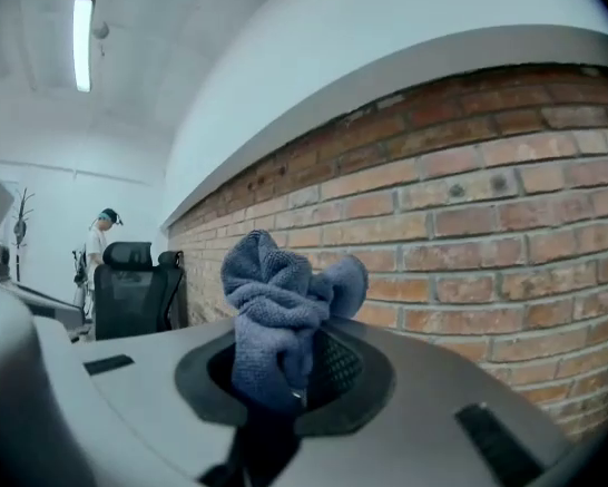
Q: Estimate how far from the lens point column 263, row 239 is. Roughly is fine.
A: Around 0.10 meters
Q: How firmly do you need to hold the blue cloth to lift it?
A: A gentle but secure pinch.
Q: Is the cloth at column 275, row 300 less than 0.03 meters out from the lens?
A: Nope
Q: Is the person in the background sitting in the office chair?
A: No, they're standing.
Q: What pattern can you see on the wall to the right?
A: It has rows of reddish-brown bricks separated by lighter mortar lines.
